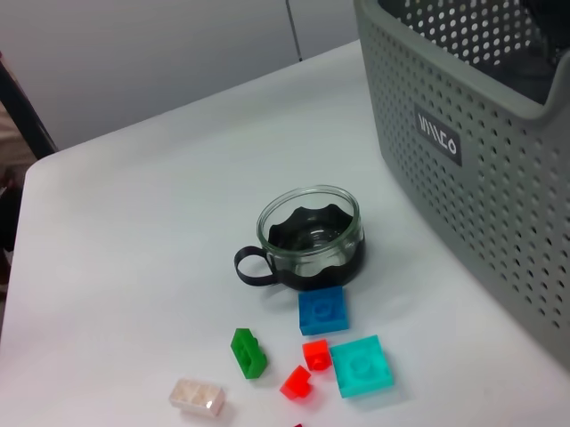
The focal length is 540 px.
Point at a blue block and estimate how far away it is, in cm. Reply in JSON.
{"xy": [321, 307], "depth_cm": 36.7}
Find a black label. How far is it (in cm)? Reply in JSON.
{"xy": [443, 138], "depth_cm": 31.8}
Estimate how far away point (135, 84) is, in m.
0.783
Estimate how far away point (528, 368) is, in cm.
30.8
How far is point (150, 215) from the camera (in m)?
0.522
